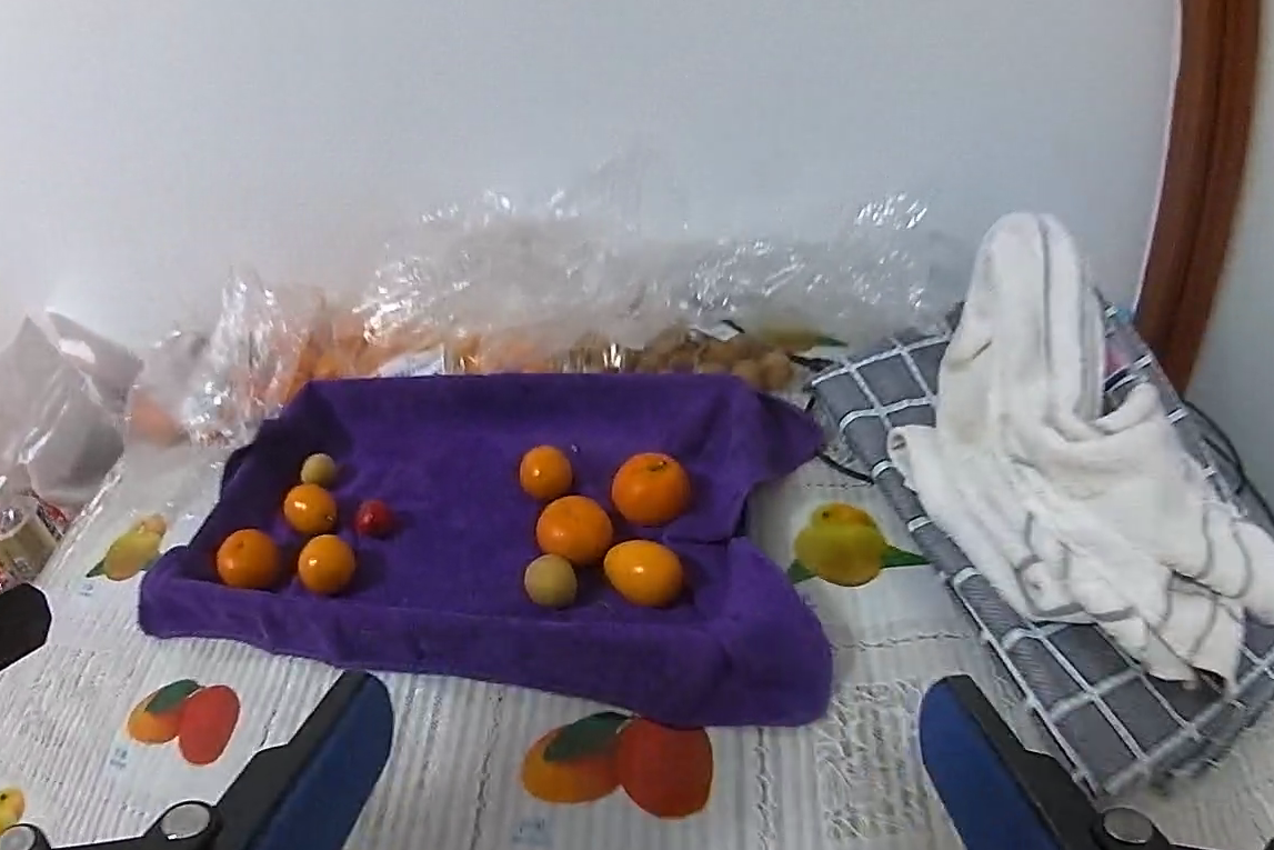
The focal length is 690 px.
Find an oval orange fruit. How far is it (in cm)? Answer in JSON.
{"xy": [645, 573], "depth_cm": 32.9}
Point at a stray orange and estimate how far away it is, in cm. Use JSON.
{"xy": [572, 528], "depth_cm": 35.1}
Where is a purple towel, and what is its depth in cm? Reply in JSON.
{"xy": [473, 432], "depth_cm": 46.1}
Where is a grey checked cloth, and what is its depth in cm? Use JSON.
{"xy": [1121, 729], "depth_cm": 23.4}
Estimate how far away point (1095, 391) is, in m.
0.292
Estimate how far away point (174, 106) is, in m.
0.430
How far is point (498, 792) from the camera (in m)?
0.272
